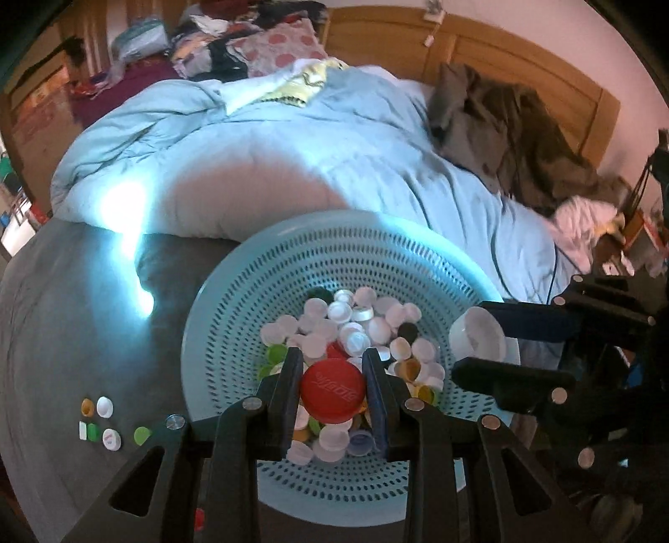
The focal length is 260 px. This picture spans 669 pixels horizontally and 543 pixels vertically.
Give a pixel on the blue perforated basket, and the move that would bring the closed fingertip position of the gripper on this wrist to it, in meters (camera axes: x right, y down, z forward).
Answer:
(234,301), offset (-0.114, -0.019, 0.160)

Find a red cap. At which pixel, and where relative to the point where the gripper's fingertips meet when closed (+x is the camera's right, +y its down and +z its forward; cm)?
(333, 395), offset (0.1, 1.0, -2.9)

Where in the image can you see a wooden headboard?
(523, 63)

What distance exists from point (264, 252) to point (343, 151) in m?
0.332

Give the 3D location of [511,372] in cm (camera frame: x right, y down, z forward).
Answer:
(7.0, 3.2, 7.8)

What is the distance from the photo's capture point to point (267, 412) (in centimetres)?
7.6

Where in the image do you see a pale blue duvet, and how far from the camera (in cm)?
(293, 159), 44.9 cm

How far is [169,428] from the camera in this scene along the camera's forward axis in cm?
6.1

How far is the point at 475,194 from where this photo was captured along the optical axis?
0.376 meters

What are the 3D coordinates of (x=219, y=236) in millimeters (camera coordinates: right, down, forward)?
(-202, -95, 432)

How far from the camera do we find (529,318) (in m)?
0.095

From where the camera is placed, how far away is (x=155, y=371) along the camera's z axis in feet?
0.978

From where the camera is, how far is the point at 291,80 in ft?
2.077

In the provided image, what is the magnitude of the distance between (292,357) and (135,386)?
339 mm

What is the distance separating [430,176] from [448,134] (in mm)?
208

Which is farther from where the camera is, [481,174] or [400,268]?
[481,174]

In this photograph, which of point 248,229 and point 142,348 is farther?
point 248,229

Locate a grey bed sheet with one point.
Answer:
(63, 334)

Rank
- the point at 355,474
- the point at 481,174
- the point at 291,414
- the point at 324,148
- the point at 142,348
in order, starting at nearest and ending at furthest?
the point at 291,414, the point at 355,474, the point at 142,348, the point at 481,174, the point at 324,148

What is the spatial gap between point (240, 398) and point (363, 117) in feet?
2.422

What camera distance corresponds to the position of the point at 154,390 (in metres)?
0.281

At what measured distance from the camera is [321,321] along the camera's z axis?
1.101 feet
